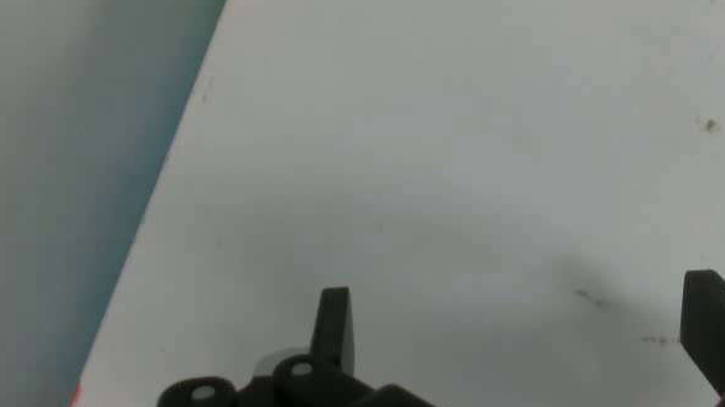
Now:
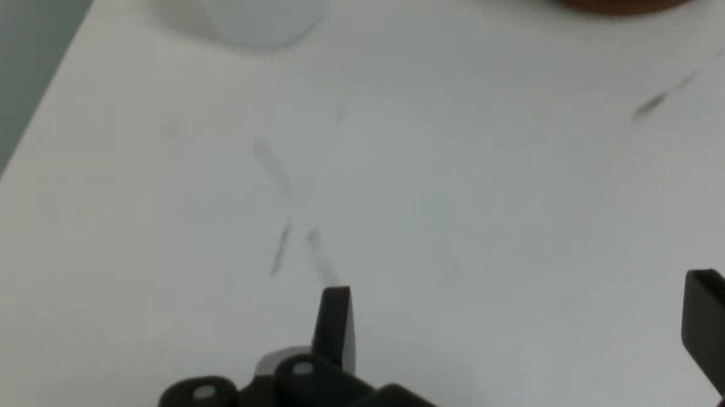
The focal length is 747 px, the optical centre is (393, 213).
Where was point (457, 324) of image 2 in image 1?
out of view
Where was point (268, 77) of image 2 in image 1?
out of view
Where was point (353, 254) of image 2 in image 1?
out of view
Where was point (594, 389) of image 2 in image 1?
out of view
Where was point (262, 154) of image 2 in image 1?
out of view
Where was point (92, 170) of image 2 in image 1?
out of view
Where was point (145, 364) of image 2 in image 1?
out of view
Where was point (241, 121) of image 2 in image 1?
out of view
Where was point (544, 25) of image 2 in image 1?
out of view
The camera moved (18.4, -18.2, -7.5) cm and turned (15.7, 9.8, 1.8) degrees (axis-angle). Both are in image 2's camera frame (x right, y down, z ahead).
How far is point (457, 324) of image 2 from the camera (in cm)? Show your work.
Match in image 1: out of view, so can't triangulate
Depth by eye ~ 38.2 cm
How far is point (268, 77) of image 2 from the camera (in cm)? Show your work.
Match in image 1: out of view, so can't triangulate
Depth by eye ~ 44.8 cm
